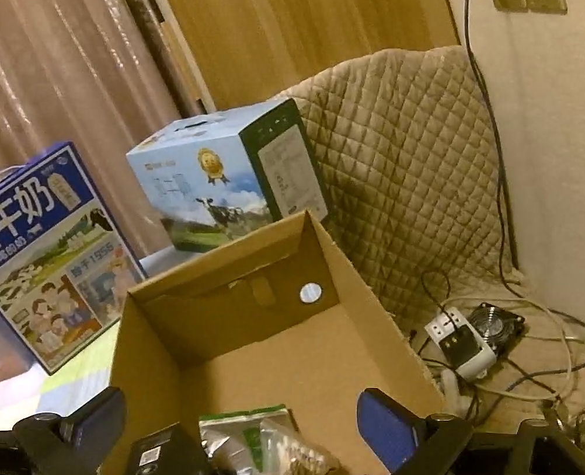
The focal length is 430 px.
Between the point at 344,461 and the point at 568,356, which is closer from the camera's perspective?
the point at 344,461

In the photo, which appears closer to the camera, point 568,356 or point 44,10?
point 568,356

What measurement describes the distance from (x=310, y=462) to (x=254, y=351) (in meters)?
0.203

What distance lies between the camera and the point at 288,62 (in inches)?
28.01

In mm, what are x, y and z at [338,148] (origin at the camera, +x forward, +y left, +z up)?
(736, -79, 152)

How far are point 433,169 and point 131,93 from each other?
3.542 ft

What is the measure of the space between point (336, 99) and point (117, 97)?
97.9 centimetres

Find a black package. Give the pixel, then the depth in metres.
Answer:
[156, 464], 0.251 metres

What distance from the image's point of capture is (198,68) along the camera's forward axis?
2.236 feet

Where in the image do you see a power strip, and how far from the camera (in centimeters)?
[459, 339], 69.7 centimeters

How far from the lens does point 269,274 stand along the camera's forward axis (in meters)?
0.457

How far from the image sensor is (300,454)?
0.290 m

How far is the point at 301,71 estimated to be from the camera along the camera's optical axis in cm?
72.3

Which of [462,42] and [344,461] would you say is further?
[462,42]

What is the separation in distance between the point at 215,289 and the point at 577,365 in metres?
0.642

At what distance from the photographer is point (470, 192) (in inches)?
31.99

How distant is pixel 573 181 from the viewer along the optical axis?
631 millimetres

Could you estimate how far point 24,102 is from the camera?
1.293 m

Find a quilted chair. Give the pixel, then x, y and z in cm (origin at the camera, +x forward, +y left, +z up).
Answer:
(407, 166), at (77.4, -21.0, 13.2)

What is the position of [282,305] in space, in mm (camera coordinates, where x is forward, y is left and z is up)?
(477, 10, -74)
